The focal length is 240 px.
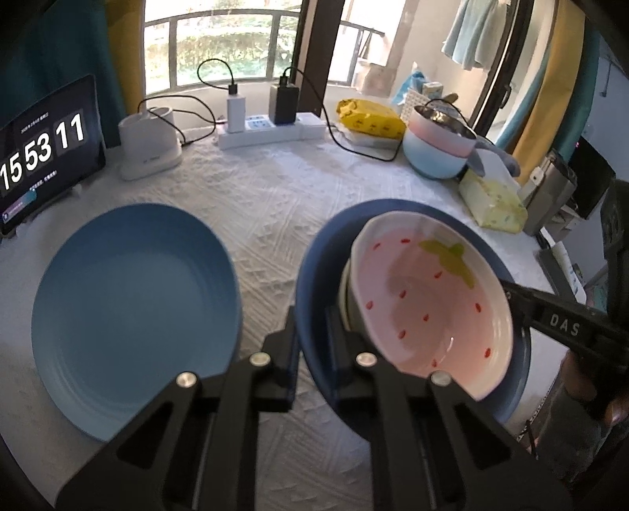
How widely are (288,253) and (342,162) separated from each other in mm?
198

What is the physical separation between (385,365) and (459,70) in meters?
2.574

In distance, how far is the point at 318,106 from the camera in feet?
1.608

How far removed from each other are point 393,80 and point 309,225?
2281mm

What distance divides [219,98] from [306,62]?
1437 millimetres

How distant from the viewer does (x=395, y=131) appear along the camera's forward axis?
38.4 cm

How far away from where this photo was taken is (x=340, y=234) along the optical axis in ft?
0.449

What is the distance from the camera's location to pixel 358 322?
96 mm

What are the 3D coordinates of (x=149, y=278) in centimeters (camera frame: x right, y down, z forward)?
(-13.6, 2.1, 16.8)

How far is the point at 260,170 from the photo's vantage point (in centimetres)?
30.2

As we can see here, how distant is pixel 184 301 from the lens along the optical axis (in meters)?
0.164

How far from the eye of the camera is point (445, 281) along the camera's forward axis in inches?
6.26

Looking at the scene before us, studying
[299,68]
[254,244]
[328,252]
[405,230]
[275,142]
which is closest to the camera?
[328,252]

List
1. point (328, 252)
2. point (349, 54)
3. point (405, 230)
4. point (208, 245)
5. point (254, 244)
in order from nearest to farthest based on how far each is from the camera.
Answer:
point (328, 252)
point (405, 230)
point (208, 245)
point (254, 244)
point (349, 54)

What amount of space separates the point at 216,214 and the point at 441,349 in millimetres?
243

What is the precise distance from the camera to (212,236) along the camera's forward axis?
0.172 metres

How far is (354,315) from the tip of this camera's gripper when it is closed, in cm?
3.7

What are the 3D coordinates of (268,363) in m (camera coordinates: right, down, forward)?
(-0.015, 0.037, 0.075)

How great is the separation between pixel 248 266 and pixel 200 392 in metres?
0.152

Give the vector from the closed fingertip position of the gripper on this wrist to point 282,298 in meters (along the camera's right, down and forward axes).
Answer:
(-0.024, 0.002, 0.065)

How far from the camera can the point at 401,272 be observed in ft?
0.541

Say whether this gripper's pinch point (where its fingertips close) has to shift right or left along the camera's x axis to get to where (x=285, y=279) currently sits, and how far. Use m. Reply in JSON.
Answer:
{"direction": "left", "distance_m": 0.024}

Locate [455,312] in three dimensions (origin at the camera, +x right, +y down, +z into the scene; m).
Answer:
(0.103, 0.043, 0.150)

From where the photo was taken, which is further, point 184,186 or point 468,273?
point 184,186

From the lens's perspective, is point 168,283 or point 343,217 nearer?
point 343,217

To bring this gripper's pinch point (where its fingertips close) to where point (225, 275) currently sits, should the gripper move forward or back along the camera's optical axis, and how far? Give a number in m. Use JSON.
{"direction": "forward", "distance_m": 0.032}

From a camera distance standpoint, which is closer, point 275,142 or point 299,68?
point 275,142
